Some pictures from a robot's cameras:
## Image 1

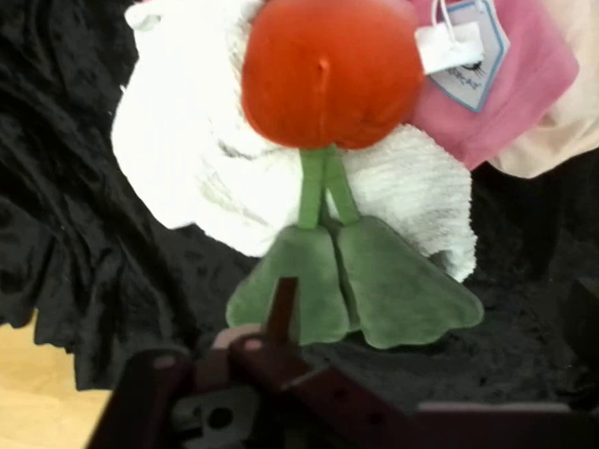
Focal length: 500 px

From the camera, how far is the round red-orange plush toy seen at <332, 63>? 0.191 meters.
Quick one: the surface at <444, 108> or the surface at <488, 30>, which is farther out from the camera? The surface at <444, 108>.
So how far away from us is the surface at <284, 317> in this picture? 0.130 meters.
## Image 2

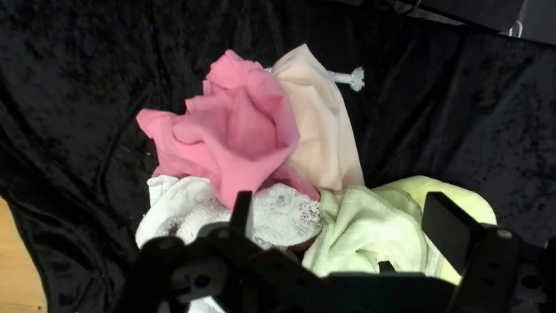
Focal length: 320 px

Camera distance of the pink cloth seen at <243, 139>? 0.272 meters.
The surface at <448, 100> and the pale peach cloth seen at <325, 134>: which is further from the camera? The surface at <448, 100>.
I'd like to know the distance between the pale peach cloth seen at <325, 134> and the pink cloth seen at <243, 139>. 0.092 meters.
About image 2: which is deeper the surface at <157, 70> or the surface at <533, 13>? The surface at <533, 13>.
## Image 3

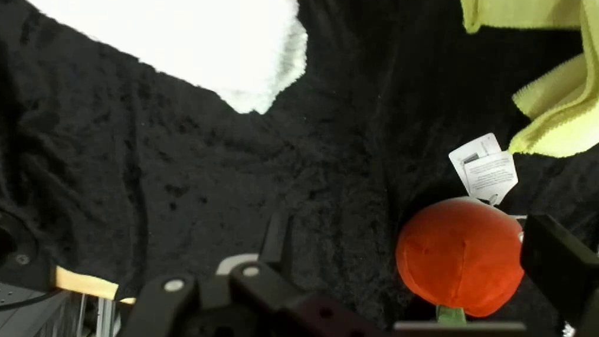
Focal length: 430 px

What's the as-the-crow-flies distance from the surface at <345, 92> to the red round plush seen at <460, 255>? 0.125 meters.
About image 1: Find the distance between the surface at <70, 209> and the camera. 0.320 meters.
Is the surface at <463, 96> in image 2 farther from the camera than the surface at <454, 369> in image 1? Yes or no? Yes.
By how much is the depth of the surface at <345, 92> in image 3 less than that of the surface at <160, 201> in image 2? 0.079 meters.
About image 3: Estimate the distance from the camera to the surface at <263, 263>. 0.119 meters.
